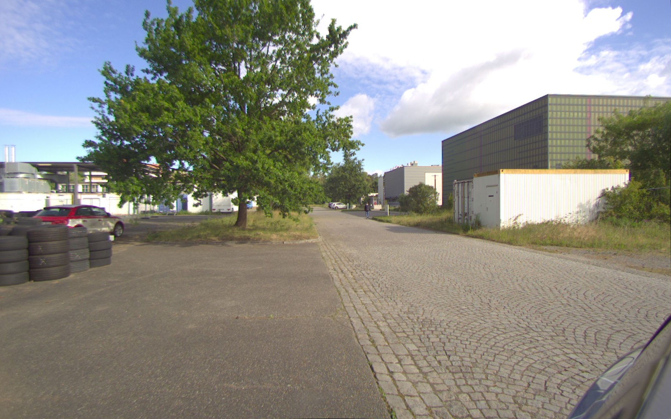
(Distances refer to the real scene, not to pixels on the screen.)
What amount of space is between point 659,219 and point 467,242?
891cm

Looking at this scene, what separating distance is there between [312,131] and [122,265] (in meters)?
7.11

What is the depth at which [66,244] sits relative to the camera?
23.8 ft

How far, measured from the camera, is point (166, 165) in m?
16.8

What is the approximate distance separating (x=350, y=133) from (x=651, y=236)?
1139 cm

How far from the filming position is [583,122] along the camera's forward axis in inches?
1194

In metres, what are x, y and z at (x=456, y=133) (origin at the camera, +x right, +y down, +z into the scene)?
(17.38, -9.59, 48.11)

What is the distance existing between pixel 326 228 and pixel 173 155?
1113 centimetres

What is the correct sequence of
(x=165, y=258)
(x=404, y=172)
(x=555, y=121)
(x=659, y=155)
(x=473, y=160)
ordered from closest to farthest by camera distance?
(x=165, y=258) < (x=659, y=155) < (x=555, y=121) < (x=473, y=160) < (x=404, y=172)

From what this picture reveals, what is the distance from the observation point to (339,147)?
14.8 metres

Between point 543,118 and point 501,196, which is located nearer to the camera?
point 501,196

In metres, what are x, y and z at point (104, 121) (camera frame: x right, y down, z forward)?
(-9.31, -3.32, 14.25)

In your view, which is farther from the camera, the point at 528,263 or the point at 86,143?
the point at 86,143

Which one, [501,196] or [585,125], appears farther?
[585,125]

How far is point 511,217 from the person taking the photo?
15.2m

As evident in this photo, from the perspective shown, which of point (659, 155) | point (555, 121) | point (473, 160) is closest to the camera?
point (659, 155)

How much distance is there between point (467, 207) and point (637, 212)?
6853 millimetres

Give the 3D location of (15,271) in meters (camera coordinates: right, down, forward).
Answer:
(-5.96, 1.21, 6.57)

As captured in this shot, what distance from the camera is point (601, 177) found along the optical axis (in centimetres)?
1541

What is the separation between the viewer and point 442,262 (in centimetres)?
859

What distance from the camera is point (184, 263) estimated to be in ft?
28.4

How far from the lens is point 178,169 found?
46.7ft

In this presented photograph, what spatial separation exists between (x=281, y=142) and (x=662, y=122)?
71.4 feet
